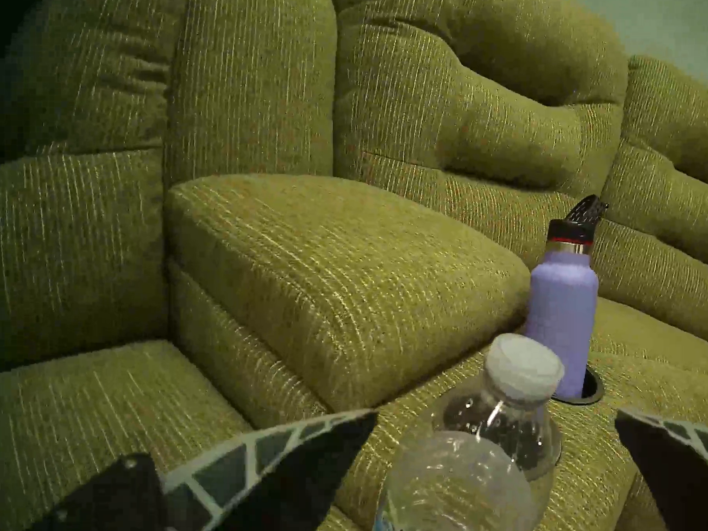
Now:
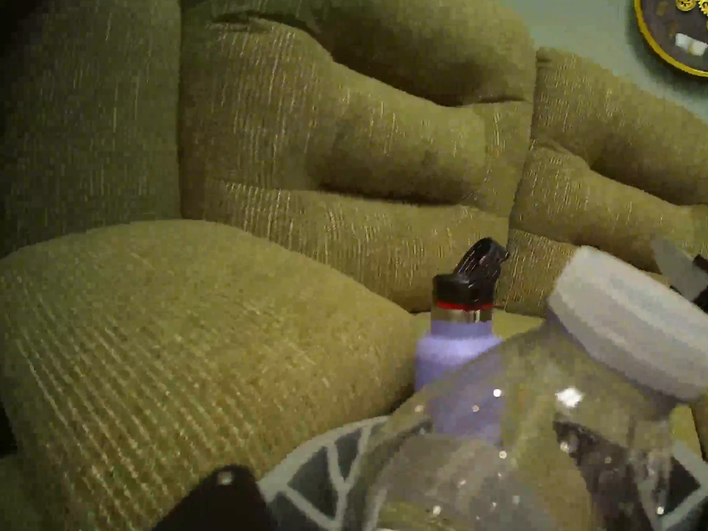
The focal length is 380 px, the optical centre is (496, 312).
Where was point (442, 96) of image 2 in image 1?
[546, 97]
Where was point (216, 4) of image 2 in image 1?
[370, 8]
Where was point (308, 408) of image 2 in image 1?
[463, 294]
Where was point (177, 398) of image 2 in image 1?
[389, 267]
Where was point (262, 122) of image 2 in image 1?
[406, 110]
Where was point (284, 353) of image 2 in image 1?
[447, 259]
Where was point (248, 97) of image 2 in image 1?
[397, 89]
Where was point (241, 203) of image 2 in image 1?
[385, 173]
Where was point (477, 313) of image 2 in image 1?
[581, 247]
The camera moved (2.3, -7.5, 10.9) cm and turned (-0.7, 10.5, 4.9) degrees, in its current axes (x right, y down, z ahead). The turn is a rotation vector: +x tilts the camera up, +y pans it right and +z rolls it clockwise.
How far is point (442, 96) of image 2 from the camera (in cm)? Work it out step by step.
Match in image 1: (546, 97)
Lens distortion: too large to triangulate
Depth by eye ≈ 72.7 cm
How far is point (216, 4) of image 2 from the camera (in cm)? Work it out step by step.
Match in image 1: (370, 8)
Lens distortion: too large to triangulate
Depth by eye ≈ 38.8 cm
